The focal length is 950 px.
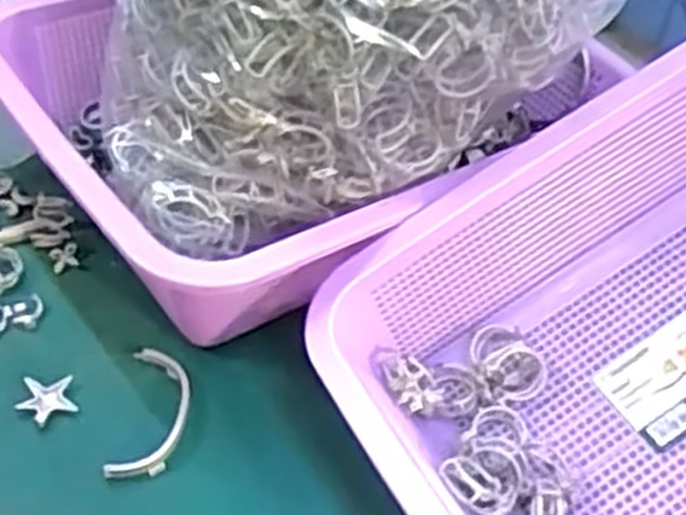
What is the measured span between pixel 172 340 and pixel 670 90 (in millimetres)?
246

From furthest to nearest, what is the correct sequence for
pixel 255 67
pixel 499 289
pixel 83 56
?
pixel 83 56, pixel 499 289, pixel 255 67

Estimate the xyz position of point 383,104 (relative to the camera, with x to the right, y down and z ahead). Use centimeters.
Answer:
(1.7, -6.3, 38.8)

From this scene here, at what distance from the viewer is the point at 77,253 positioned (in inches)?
18.05

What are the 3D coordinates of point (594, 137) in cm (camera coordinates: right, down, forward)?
(10.8, -5.1, 40.6)

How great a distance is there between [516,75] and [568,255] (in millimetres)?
95

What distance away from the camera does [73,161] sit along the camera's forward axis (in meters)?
0.387

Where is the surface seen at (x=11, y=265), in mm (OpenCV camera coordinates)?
(-155, 4, 443)

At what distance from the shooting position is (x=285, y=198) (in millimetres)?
409

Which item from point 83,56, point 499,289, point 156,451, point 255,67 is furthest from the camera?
point 83,56

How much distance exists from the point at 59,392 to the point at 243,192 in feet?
0.373

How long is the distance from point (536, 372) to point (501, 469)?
1.98 inches

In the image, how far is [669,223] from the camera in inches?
17.51

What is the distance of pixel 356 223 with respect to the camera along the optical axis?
388 mm

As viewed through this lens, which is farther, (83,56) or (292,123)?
(83,56)

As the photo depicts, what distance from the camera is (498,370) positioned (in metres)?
0.410

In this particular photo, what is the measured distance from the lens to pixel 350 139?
15.03 inches

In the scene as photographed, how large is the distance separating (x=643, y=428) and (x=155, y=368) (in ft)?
0.690

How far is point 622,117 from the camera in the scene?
40.7 centimetres

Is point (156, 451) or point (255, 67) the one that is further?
point (156, 451)

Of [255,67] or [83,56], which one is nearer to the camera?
[255,67]

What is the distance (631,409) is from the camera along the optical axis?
1.322 feet

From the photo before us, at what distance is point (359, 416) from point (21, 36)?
256mm
